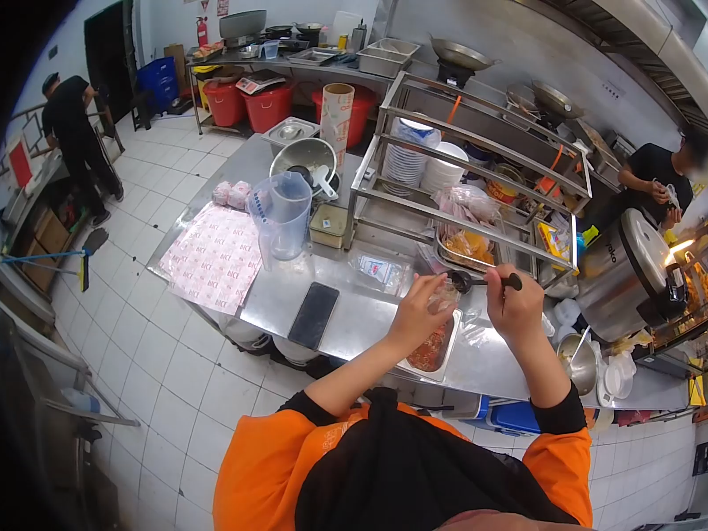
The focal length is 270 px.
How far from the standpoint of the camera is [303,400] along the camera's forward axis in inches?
15.21

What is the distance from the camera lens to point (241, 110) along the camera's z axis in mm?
2068

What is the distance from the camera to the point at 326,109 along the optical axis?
66.0 centimetres

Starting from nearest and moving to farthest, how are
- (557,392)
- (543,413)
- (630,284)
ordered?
(557,392) → (543,413) → (630,284)

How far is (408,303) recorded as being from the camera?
41.6 cm

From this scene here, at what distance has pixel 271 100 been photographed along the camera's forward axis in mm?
1864

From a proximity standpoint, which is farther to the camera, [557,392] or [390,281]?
[390,281]

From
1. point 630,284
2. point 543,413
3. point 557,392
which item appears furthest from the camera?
point 630,284

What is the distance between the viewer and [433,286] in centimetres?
42.5

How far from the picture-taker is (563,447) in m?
0.223

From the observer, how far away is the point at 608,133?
1401 mm

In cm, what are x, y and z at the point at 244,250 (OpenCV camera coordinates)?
(-30.4, -4.1, 70.5)

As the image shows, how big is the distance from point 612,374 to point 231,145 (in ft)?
9.829

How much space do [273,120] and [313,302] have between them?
2069 mm

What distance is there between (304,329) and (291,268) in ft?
0.587

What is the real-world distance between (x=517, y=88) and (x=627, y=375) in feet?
6.300

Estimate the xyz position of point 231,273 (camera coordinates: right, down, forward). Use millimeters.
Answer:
(-328, 20, 669)

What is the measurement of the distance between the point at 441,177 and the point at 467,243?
0.249 metres

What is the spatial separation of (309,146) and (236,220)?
0.309 m

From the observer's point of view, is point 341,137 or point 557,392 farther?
point 341,137

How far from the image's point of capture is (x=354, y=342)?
61.4 cm

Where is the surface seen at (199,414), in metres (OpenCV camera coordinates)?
(-0.898, 0.807, 1.164)
